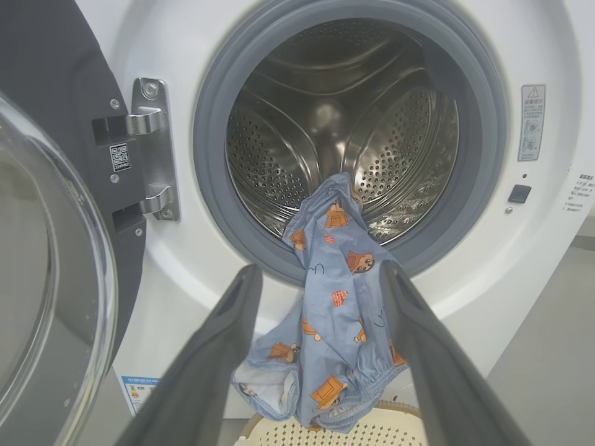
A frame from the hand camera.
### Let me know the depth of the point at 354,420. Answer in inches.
approximately 15.3 in

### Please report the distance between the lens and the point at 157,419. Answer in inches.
approximately 2.2 in

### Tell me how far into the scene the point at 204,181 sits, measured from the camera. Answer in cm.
approximately 32.3 cm

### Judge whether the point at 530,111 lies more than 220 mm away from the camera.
yes

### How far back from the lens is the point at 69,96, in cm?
approximately 20.8 cm

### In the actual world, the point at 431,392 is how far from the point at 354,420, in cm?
approximately 40.7 cm

